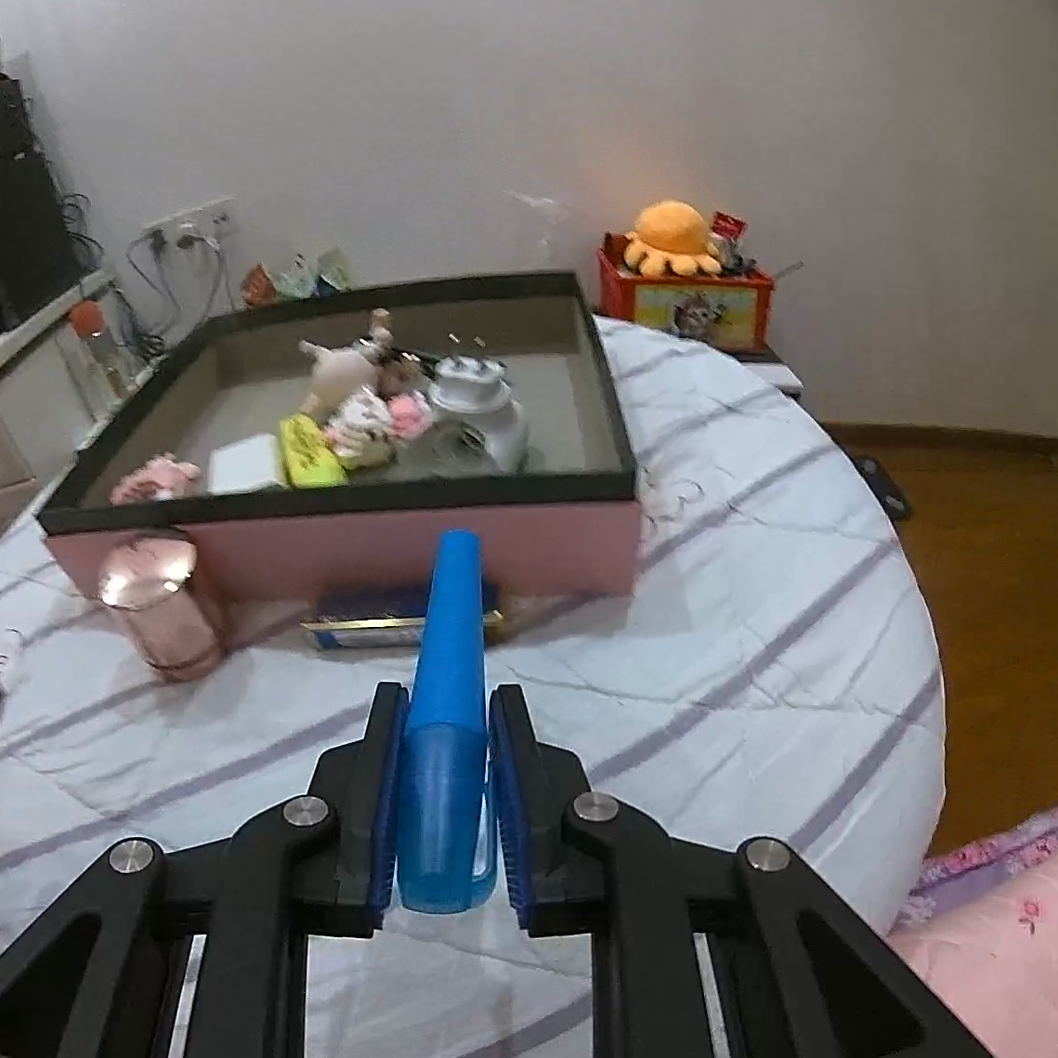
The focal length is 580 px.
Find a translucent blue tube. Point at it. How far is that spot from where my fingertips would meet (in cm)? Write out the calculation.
Where the fingertips would meet: at (449, 717), depth ≈ 12.9 cm
Translucent blue tube: at (447, 834), depth ≈ 9.0 cm
Ahead = object depth − fingertip depth = 9.0 − 12.9 = -3.9 cm
Right of the fingertips ≈ -0.1 cm
Down from the fingertips ≈ 1.1 cm
Total distance = √(ahead² + right² + down²) = √((-3.9)² + (-0.1)² + 1.1²) = 4.1 cm
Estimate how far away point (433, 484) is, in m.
0.20
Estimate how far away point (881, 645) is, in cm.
18.2
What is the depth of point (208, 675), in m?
0.23
